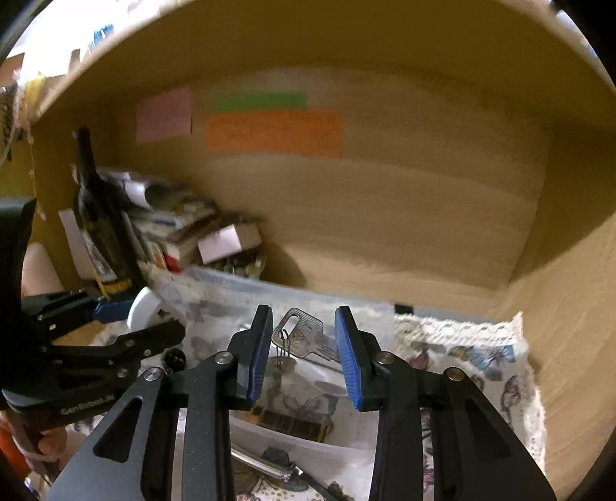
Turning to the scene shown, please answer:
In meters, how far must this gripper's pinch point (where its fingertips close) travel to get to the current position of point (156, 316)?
0.099

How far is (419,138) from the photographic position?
244mm

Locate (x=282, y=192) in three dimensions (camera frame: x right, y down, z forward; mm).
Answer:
(-28, -91, 335)

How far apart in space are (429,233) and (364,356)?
28.2cm

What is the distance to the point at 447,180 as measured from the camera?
25.8 cm

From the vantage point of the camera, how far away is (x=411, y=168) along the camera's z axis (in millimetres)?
267

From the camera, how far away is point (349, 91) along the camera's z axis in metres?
0.238

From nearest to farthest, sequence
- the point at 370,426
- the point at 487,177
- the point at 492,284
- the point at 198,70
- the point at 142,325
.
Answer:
the point at 142,325, the point at 370,426, the point at 487,177, the point at 198,70, the point at 492,284

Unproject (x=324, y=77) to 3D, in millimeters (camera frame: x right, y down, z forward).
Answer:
(28, -222, 235)

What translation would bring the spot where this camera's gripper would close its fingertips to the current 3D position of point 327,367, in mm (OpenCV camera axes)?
(24, 71, 81)

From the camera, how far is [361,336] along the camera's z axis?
0.091m

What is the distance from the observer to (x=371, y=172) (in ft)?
0.939

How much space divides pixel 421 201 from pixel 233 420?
32.0cm

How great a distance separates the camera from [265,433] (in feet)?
0.426

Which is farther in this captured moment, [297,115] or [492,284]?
[492,284]

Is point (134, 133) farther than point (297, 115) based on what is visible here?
Yes

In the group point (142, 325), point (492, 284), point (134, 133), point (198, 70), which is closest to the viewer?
point (142, 325)

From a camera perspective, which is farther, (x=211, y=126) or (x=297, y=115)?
(x=211, y=126)

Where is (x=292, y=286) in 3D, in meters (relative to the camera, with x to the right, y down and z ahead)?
(-0.016, 0.054, 0.410)

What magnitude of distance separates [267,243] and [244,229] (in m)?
0.060

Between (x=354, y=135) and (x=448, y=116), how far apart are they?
128 millimetres

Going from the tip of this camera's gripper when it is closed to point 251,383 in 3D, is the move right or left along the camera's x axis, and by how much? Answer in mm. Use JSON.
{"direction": "left", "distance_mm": 17}

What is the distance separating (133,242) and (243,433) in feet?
0.962

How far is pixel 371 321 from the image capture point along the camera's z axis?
30.3 cm

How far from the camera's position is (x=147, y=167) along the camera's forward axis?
37.1cm

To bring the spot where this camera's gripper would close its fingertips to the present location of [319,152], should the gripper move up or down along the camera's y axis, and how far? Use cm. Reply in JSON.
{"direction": "up", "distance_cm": 17.2}

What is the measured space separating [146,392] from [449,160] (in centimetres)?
34.7
